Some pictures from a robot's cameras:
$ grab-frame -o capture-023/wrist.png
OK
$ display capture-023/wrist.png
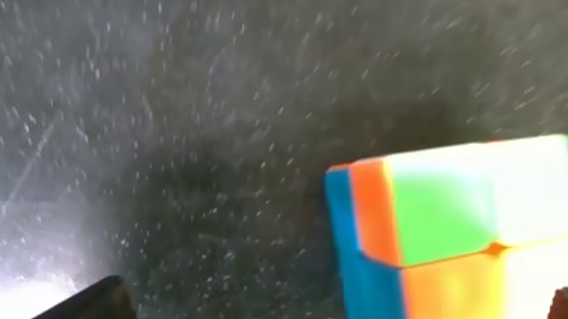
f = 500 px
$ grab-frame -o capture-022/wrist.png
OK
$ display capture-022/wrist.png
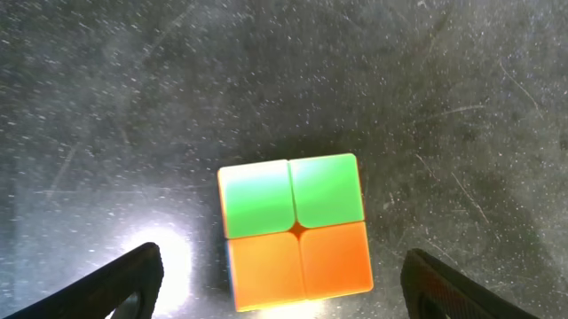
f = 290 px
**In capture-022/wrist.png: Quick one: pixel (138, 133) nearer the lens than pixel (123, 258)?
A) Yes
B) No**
B)

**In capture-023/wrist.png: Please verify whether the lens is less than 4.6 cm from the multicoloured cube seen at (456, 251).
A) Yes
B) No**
B)

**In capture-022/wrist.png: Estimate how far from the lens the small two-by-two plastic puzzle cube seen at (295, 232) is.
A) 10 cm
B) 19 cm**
A)

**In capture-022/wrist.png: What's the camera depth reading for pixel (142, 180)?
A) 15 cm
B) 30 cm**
A)

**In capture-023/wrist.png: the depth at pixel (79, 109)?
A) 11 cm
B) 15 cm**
B)

